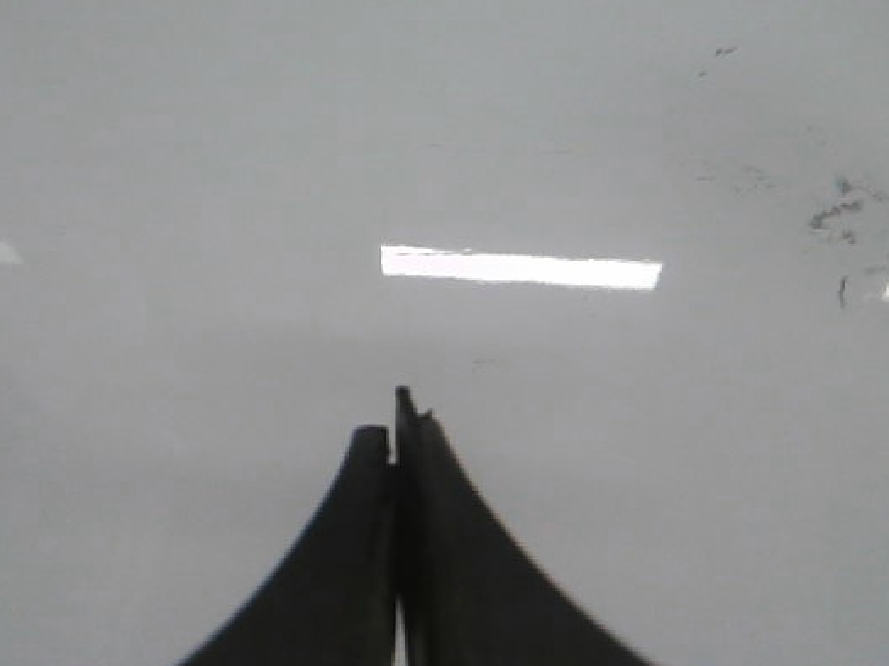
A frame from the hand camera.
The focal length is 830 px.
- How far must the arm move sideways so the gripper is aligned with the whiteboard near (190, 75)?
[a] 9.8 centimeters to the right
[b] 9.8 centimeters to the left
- [b] 9.8 centimeters to the left
